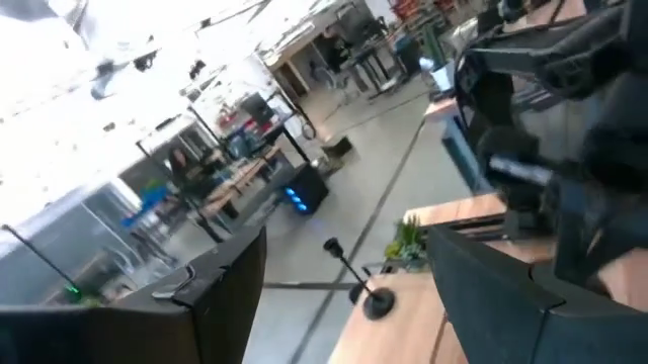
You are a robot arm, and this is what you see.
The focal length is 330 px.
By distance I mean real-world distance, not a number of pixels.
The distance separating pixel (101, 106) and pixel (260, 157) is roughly 1927 mm.
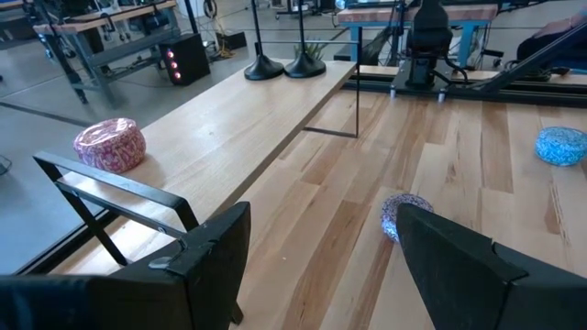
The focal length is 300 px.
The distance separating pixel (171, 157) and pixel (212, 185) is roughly 78 mm.
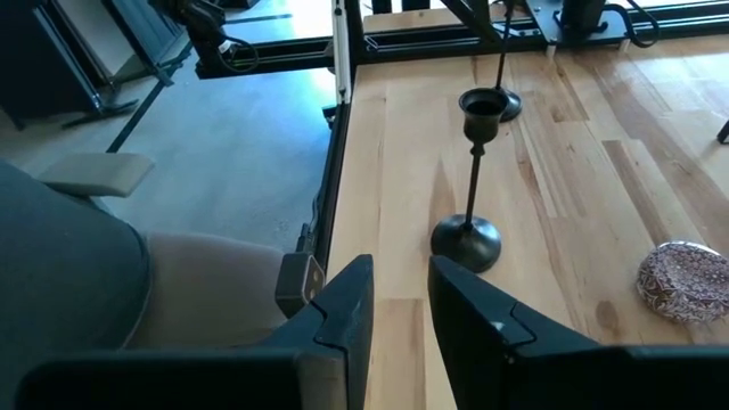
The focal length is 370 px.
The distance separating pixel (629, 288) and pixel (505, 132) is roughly 230 mm.
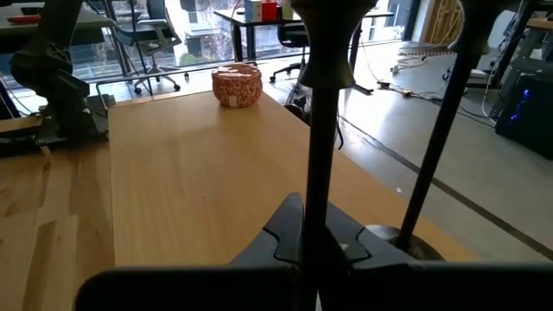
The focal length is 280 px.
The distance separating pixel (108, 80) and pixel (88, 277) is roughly 3388 mm.
